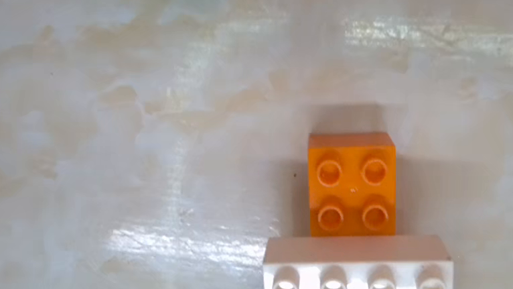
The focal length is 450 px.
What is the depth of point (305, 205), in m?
0.190
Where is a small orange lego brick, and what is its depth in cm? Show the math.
Location: (350, 161)
Endpoints: (308, 185), (394, 184)
Apparent size = sqrt((394 - 308)^2 + (185 - 184)^2) = 86 px
Physical size ≈ 3.1 cm
Depth = focal length * physical size / apparent size = 450 * 3.1 / 86 = 16.2 cm
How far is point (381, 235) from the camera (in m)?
0.165
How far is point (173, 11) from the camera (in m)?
0.177
